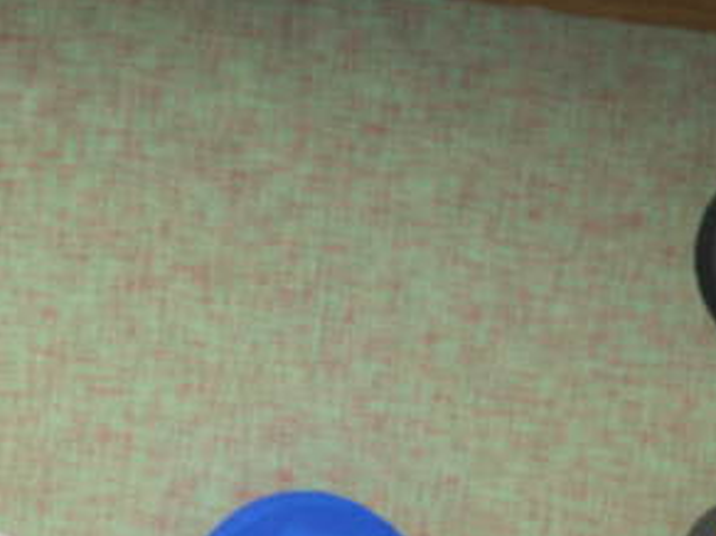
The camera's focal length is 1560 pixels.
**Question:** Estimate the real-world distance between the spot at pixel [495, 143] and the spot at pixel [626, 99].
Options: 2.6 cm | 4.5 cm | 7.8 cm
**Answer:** 7.8 cm

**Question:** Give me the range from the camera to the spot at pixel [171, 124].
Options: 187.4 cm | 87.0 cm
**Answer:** 87.0 cm

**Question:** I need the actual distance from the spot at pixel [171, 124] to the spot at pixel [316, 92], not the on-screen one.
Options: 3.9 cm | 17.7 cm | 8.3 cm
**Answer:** 8.3 cm

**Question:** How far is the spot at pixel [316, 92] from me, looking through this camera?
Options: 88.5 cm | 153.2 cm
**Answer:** 88.5 cm

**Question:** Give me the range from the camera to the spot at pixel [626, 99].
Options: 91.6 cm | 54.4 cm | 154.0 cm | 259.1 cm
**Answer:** 91.6 cm

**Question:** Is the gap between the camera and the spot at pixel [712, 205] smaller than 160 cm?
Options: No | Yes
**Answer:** Yes

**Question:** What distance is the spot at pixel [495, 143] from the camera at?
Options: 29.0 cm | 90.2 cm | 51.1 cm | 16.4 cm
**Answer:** 90.2 cm

